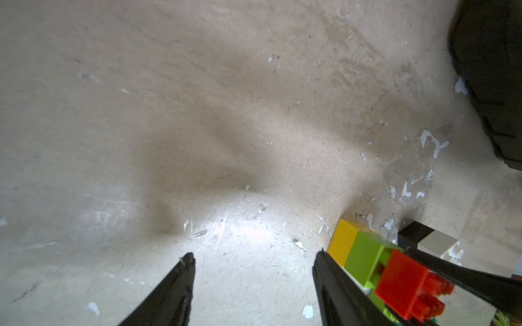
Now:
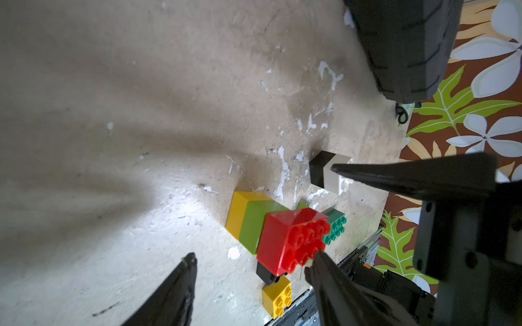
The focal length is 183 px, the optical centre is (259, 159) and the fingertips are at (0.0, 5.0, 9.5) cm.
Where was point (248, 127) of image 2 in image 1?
[342, 192]
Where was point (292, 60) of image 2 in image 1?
[393, 132]
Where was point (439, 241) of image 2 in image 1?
out of view
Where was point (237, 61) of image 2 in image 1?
[343, 137]
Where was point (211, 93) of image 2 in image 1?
[318, 163]
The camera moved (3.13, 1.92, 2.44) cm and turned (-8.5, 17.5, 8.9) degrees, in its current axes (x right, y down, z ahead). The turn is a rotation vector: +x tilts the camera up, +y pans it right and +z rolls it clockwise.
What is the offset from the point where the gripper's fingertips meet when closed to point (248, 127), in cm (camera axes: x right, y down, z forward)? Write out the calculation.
In image 1: (342, 192)
Lens distortion: small
Corrected for the turn = (342, 192) rotated by (8.5, -17.5, -8.9) degrees = (282, 155)
Disparity in x = 282 - 248 = 34 px
Pixels from centre = 282 - 259 = 23 px
Depth = (focal length * move right - pixels from centre * move ahead) / disparity = (183 * 3.13 - 23 * 2.44) / 34 = (572.79 - 56.12) / 34 = 516.67 / 34 = 15.2 cm
Right of the camera ≈ -0.9 cm
Down from the camera ≈ -2.5 cm
From the fingertips = (right, down, depth) - fingertips = (-0.9, -2.5, 15.2) - (0.0, 5.0, 9.5) = (-0.9, -7.5, 5.7) cm
Is that point where the fingertips would close? no
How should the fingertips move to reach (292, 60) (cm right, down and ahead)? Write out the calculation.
In image 1: (393, 132)
Lens distortion: small, but non-square pixels can throw off triangulation
Estimated depth ≈ 16.6 cm
Right of the camera ≈ 3.1 cm
Down from the camera ≈ -8.5 cm
From the fingertips = (right, down, depth) - fingertips = (3.1, -8.5, 16.6) - (0.0, 5.0, 9.5) = (3.1, -13.5, 7.1) cm
Is that point where the fingertips would close? no
